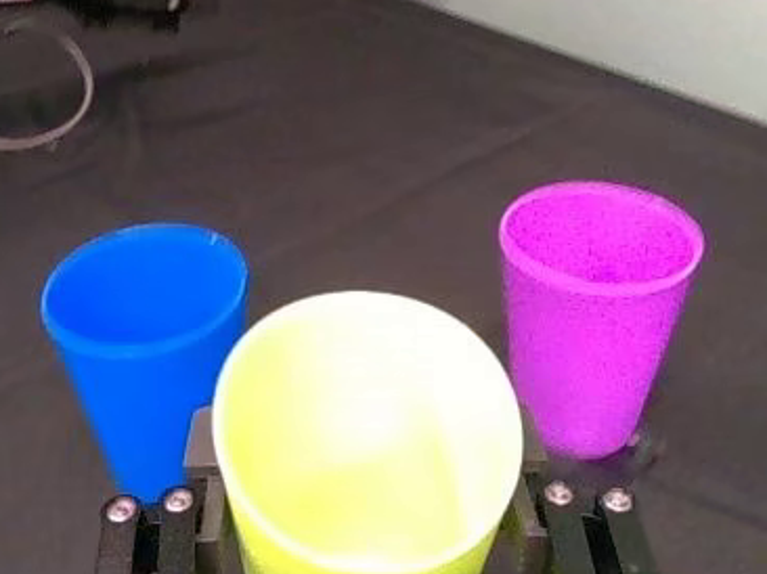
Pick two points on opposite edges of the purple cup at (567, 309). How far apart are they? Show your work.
True span ≈ 5.4 cm
Edge pixels: (503, 284), (665, 347)
Span in pixels = √((665 − 503)² + (347 − 284)²) = 174 px
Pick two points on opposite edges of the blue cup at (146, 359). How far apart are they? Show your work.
True span ≈ 5.5 cm
Edge pixels: (77, 391), (241, 317)
Span in pixels = √((241 − 77)² + (391 − 317)²) = 180 px
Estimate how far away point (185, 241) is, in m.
0.28
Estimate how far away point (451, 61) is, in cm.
60.8
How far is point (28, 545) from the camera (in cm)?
27.3
